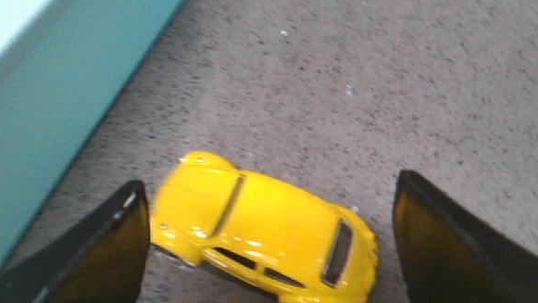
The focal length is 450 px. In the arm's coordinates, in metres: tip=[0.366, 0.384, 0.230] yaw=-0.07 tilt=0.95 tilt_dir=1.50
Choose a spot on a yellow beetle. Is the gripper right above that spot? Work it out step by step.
Yellow beetle: pixel (301, 247)
Going straight down, the gripper lands at: (282, 273)
Offset right in the picture ≈ 0.007 m
Offset up in the picture ≈ 0.009 m
Picture right, in the arm's axes = (cos(yaw), sin(yaw)) = (cos(-0.07), sin(-0.07)) = (0.998, -0.070)
Picture up, in the arm's axes = (-sin(yaw), cos(yaw)) = (0.070, 0.998)
Move = offset right · picture right + offset up · picture up = 0.007 · (0.998, -0.070) + 0.009 · (0.070, 0.998) = (0.008, 0.008) m
Target = tip + move = (0.366, 0.384) + (0.008, 0.008) = (0.374, 0.392) m
Distance to move = √(0.008² + 0.008²) = 0.011 m
Lined up (within 0.02 m)? 0.011 < 0.02, so yes
